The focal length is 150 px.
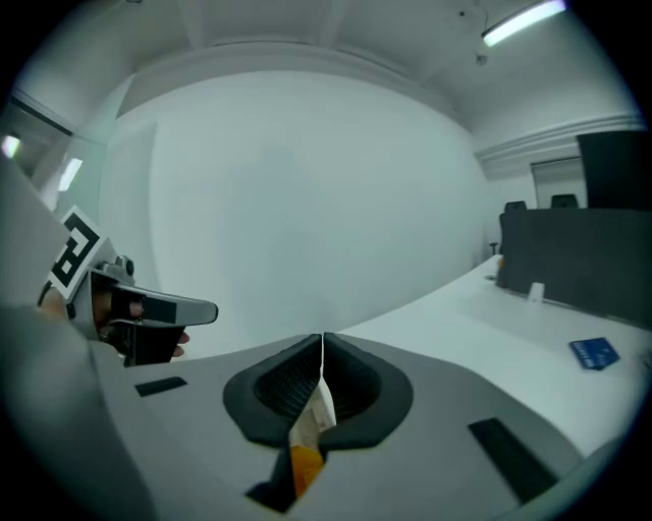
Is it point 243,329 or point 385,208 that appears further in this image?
point 243,329

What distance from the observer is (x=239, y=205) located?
583 mm

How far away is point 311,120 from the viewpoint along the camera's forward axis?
1.765 feet

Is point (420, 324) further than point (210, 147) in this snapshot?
No

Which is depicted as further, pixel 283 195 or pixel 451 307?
pixel 283 195

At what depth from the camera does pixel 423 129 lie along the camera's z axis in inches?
21.38

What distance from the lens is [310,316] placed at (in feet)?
2.202

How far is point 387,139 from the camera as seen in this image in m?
0.546

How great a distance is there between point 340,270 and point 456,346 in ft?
1.549

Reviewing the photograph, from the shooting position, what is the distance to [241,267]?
2.046ft

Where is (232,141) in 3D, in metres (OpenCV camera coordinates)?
(-0.413, -0.522, 0.534)

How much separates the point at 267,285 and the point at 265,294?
0.046 m

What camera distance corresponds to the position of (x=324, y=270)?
633 mm

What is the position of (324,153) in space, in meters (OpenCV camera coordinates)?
(0.000, -0.430, 0.560)

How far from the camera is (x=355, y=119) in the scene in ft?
1.761

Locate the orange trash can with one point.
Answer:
[305,466]

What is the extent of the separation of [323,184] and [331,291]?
44.6 cm

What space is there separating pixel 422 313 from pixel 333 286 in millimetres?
362
